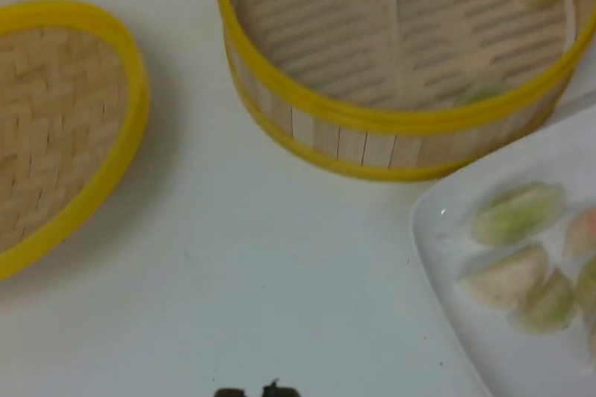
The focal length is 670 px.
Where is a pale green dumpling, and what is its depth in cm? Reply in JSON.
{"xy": [525, 208], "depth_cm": 42.7}
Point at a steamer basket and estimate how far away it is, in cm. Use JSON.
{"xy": [359, 65], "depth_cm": 46.5}
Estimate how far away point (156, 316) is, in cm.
44.7
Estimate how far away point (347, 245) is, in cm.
45.5
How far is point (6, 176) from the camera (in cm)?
46.1
